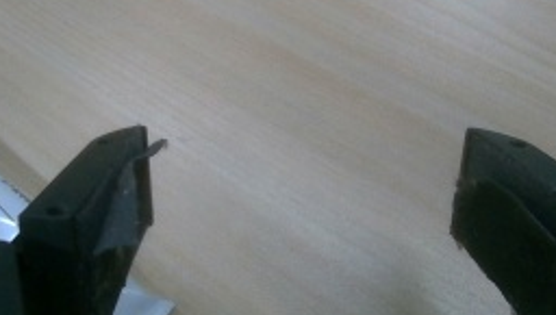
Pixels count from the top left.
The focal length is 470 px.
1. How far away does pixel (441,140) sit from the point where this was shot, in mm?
153
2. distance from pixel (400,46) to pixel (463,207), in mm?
89
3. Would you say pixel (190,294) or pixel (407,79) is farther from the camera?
pixel (407,79)
